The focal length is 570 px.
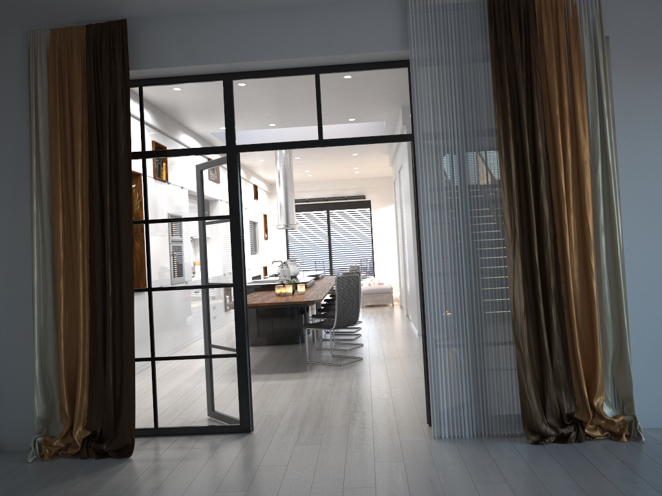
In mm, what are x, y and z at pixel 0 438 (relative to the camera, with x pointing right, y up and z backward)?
(-2390, -1485, -4143)

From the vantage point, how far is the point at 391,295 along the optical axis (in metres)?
12.5

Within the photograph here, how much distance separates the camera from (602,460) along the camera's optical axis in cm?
338

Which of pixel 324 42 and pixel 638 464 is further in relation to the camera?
pixel 324 42

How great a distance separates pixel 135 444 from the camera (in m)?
4.14

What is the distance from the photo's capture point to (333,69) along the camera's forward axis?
4278 millimetres

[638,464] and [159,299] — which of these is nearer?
[638,464]

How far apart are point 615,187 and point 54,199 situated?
3885 millimetres

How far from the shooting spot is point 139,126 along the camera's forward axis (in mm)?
4365

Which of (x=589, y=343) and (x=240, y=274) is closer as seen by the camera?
(x=589, y=343)

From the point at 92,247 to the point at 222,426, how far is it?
161 centimetres

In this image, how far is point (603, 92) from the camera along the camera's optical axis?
12.7 ft

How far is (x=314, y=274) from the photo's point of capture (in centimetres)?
1050

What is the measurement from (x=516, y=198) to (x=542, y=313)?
0.78 m

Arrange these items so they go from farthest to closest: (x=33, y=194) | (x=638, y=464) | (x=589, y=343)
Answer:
1. (x=33, y=194)
2. (x=589, y=343)
3. (x=638, y=464)

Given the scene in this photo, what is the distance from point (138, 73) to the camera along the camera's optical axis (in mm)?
4228

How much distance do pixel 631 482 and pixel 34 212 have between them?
4.11 m

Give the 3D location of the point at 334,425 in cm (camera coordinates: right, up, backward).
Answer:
(3, -145, -431)

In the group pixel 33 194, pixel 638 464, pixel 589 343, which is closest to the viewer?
pixel 638 464

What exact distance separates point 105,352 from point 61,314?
0.40 metres

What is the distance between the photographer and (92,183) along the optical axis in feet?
13.3

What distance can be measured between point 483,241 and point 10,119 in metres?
3.52

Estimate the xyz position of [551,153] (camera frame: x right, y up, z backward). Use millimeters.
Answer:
(1497, 542, -3898)
